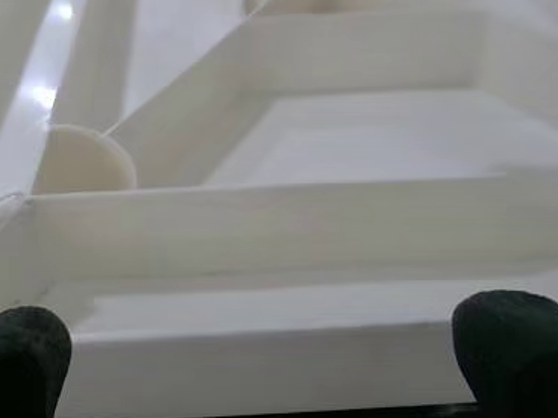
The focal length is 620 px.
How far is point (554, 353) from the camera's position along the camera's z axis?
0.257 ft

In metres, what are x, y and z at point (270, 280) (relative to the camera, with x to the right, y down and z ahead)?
(-0.002, 0.016, 0.139)

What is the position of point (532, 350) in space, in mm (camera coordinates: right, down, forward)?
(33, 19, 82)

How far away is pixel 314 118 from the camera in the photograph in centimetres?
21.1

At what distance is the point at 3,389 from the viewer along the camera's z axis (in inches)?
2.86

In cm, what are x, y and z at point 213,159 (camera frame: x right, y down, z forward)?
(-2.1, -1.5, 19.2)

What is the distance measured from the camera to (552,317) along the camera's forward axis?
85 mm

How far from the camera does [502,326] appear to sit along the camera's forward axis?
90mm

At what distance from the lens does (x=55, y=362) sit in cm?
8.8

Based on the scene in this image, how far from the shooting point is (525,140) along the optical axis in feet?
0.667

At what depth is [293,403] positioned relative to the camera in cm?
11.9

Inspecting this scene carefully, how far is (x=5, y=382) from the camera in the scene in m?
0.073
